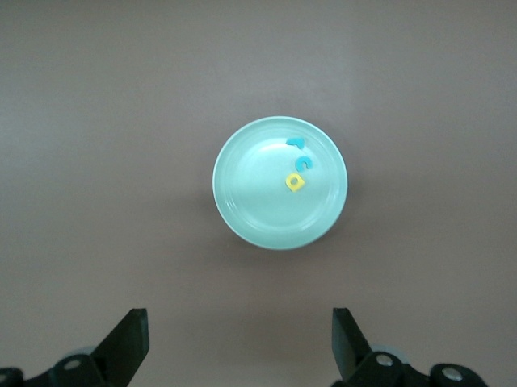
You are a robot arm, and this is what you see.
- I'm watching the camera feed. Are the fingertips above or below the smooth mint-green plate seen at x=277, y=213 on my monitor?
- Below.
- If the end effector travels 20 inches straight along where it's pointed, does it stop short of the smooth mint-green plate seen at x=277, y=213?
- No.
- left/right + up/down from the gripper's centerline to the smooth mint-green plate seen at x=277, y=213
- Right 1.4 inches; up 0.4 inches.
